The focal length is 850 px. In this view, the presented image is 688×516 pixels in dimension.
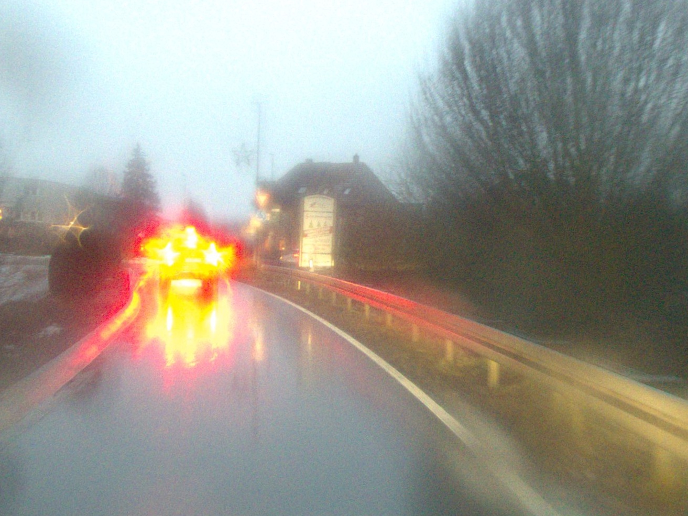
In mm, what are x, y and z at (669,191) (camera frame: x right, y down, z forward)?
(5318, -1038, 13598)

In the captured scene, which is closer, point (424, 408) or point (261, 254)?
point (424, 408)

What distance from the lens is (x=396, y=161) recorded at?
99.5 feet

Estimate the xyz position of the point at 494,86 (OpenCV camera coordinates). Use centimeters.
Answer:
(239, -261, 1336)

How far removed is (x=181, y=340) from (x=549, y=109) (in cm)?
1785

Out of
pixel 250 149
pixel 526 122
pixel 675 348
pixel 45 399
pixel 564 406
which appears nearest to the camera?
pixel 564 406

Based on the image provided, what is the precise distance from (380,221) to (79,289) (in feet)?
28.6

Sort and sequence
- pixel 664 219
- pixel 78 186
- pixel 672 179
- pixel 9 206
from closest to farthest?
pixel 9 206
pixel 672 179
pixel 664 219
pixel 78 186

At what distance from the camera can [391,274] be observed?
76.8ft

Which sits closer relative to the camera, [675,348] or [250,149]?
[675,348]

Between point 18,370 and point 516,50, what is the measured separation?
28.8 feet

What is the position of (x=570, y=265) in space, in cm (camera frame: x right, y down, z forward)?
(398, 12, 1475)

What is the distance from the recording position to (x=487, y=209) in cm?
1386

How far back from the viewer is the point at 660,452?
240 inches

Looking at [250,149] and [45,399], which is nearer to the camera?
[45,399]

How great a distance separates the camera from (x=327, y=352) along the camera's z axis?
91.3ft

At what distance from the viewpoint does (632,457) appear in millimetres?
6251

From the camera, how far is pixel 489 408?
8016 mm

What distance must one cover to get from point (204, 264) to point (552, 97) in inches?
680

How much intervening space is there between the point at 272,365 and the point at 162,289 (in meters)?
15.3

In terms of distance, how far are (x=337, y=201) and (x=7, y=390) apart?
20.4 metres

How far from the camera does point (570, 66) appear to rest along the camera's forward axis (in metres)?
12.9

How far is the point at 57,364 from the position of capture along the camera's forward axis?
9.85 m
